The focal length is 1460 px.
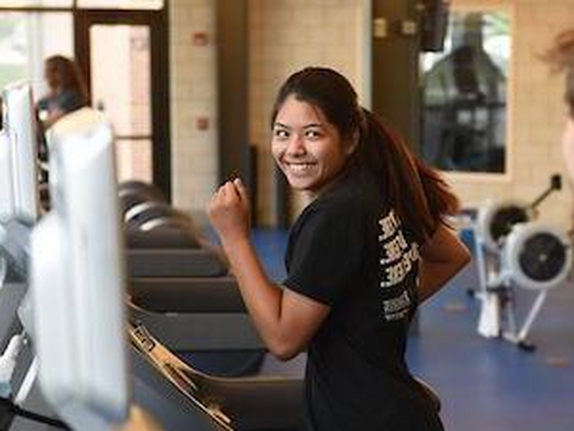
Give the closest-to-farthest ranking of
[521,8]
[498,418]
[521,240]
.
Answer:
[498,418]
[521,240]
[521,8]

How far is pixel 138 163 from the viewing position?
41.0 ft

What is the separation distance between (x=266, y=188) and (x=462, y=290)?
3.75 m

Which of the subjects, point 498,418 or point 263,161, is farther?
point 263,161

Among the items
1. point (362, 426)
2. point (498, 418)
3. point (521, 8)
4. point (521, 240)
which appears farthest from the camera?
point (521, 8)

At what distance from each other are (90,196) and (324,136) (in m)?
1.63

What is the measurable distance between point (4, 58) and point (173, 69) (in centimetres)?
145

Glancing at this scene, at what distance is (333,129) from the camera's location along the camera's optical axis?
2.74 metres

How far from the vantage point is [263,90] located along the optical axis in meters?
12.5

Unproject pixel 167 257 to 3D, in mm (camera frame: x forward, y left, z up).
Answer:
(6522, 529, -187)

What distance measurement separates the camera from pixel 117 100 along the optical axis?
12383mm

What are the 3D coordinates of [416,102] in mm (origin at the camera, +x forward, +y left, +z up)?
(7980, -706, 618)

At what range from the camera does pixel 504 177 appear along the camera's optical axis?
11.6 metres

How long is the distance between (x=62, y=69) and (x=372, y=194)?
5876 millimetres

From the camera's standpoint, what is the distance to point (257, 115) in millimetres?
12582

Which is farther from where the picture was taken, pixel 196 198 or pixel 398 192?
pixel 196 198

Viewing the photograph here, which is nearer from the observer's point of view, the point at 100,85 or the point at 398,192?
the point at 398,192

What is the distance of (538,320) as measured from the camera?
26.6 ft

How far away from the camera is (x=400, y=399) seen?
267 centimetres

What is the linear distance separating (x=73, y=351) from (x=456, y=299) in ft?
25.6

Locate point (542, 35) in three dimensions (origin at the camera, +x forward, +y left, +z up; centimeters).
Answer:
(1115, -196, 138)

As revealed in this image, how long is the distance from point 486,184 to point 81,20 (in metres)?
3.56

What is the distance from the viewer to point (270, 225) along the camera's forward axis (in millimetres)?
12568
